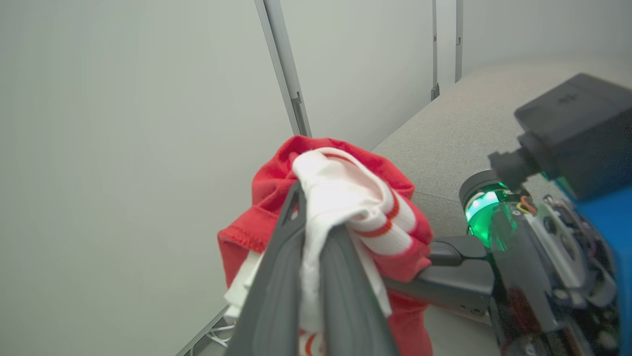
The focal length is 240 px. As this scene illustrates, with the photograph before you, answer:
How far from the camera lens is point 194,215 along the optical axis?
21.17 inches

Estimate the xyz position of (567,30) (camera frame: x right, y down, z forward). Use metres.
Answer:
(1.070, -0.589, 0.950)

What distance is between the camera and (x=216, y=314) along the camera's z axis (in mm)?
617

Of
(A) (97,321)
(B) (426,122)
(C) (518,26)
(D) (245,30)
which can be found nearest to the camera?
(A) (97,321)

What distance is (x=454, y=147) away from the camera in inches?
19.50

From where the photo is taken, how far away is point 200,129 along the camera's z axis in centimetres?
51.7

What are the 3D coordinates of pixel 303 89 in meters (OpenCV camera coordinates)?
(-0.030, -0.240, 0.721)

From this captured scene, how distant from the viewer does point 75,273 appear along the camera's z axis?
0.40m

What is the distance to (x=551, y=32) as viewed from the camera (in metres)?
0.99

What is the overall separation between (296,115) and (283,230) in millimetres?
667

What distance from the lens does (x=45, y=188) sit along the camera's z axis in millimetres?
356

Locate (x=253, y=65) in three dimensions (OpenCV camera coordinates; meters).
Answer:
(-0.146, -0.254, 0.585)

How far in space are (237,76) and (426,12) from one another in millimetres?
1173

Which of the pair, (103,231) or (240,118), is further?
(240,118)

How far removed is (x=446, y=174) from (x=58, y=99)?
65.2 cm

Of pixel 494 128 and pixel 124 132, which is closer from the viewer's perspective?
pixel 124 132

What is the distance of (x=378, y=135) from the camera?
1086 millimetres

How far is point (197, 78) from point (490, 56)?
144.1 centimetres

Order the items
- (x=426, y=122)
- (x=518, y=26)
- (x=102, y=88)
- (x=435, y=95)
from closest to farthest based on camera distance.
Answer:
(x=102, y=88), (x=426, y=122), (x=518, y=26), (x=435, y=95)

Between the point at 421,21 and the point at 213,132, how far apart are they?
3.960 ft

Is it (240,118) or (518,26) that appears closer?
(240,118)

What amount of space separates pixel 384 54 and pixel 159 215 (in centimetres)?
98.1

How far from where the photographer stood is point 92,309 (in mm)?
421
